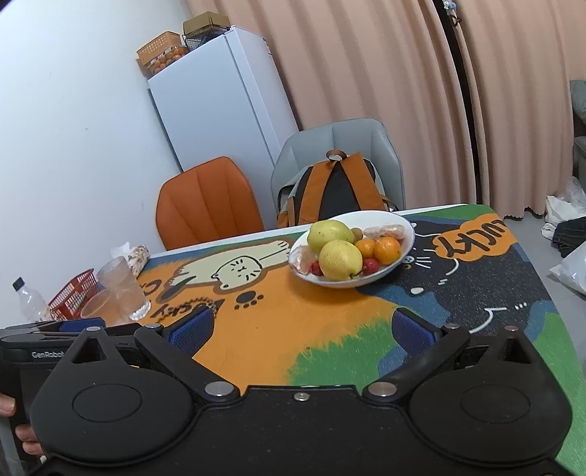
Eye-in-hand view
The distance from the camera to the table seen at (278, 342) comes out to 35 cm.
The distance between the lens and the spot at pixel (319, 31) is 120 cm.
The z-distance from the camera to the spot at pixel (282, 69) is 137 cm.
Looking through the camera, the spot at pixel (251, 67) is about 102 cm away.
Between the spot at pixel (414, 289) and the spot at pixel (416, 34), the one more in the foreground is the spot at pixel (414, 289).
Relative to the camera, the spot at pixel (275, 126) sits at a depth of 116 cm.
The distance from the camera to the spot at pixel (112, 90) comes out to 93 cm.
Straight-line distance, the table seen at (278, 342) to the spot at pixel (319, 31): 154 cm.
